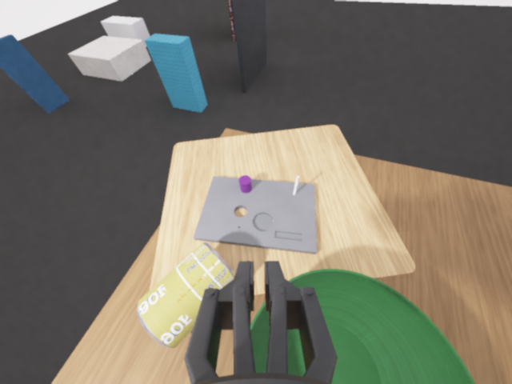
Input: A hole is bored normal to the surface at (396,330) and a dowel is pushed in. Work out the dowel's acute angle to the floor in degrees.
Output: 39
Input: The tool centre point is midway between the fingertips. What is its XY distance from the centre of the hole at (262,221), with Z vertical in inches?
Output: 4.8
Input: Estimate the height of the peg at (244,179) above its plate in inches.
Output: 1.1
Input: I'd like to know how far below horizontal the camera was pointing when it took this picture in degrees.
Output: 56
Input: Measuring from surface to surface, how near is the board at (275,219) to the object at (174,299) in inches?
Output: 0.8
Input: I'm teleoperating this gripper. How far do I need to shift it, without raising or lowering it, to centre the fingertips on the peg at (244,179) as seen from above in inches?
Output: 7.8
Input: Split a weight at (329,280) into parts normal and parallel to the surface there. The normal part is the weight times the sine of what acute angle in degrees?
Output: 23
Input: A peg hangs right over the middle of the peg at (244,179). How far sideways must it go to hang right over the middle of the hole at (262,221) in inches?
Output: 3.1
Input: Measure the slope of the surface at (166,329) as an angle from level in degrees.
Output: 37
